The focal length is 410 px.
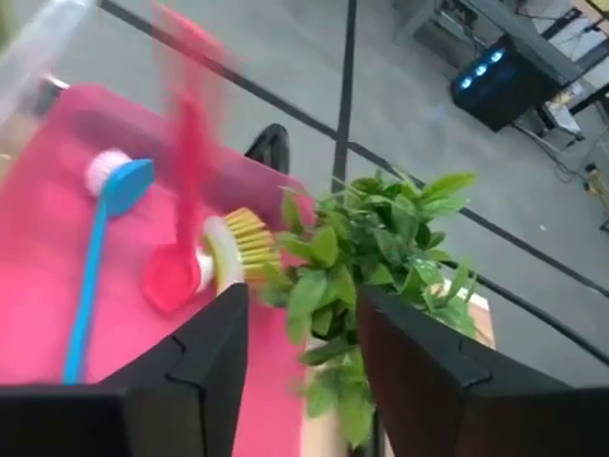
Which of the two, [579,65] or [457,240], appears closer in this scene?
[457,240]

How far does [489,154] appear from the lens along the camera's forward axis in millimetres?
3023

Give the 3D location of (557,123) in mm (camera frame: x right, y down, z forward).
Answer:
(2083, -867, 3628)

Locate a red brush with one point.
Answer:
[184, 152]

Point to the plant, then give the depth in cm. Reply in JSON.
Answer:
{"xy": [372, 248], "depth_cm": 24.1}

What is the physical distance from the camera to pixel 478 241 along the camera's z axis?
95.09 inches

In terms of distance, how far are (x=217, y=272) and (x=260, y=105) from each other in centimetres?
177.1

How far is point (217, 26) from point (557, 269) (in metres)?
2.491

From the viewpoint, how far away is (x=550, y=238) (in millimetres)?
2851

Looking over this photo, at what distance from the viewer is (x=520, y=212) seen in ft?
9.267

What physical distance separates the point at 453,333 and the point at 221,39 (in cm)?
222.5

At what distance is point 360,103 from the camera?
2441mm

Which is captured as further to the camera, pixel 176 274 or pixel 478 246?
pixel 478 246

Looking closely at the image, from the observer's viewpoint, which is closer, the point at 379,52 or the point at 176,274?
the point at 176,274

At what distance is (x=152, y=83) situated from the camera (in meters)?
1.600

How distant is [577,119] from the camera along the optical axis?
4.302m

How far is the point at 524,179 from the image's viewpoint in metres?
3.123

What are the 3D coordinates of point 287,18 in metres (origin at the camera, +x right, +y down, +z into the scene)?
(-0.109, -1.266, 2.486)

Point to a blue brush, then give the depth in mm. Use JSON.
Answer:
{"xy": [97, 259], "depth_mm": 257}

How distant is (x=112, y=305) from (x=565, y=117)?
14.140ft
